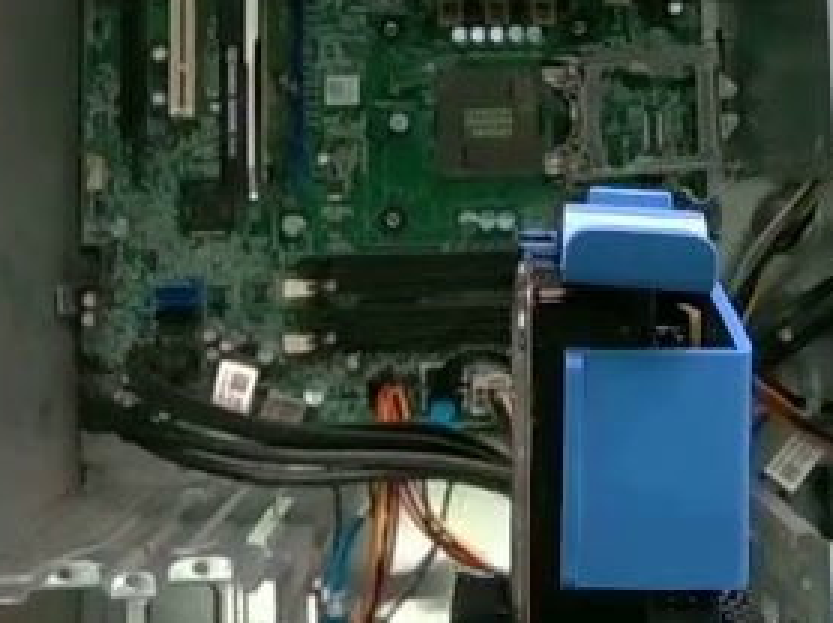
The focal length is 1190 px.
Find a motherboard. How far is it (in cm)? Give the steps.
Position in the image: (367, 52)
Endpoints: (81, 108), (716, 115)
Size in the image = √((716 - 81)² + (115 - 108)²) = 635 px
Physical size ≈ 24.5 cm
Distance = focal length · physical size / size in the image = 1190 · 24.5 / 635 = 45.9 cm
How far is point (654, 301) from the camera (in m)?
0.134
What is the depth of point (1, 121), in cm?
37.6
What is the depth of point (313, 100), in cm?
46.4
